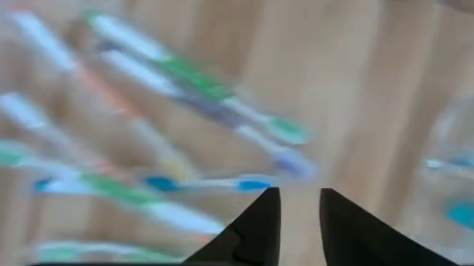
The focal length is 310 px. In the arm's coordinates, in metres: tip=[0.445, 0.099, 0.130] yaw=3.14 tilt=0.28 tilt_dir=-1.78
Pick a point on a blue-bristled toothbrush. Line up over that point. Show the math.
Blue-bristled toothbrush: pixel (291, 161)
Where the gripper would land: (272, 155)
Offset right in the image: about 0.015 m
Offset up in the image: about -0.005 m
Image right, in the arm's axes = (cos(yaw), sin(yaw)) = (cos(3.14), sin(3.14)) = (-1.000, 0.002)
Image up, in the arm's axes = (-sin(yaw), cos(yaw)) = (-0.002, -1.000)
Move = offset right * image right + offset up * image up = 0.015 * (-1.000, 0.002) + (-0.005) * (-0.002, -1.000) = (-0.015, 0.005) m
Target = tip + move = (0.445, 0.099) + (-0.015, 0.005) = (0.430, 0.104) m
Length of the move = sqrt((-0.015)^2 + 0.005^2) = 0.016 m
Lined up to begin with (within 0.02 m)? 0.016 < 0.02, so yes
